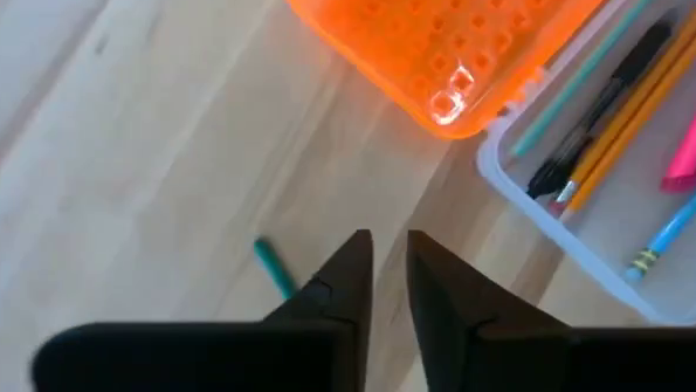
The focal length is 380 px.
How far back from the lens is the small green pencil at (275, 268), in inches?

8.3 in

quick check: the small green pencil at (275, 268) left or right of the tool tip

left

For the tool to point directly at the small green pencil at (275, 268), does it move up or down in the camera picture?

down

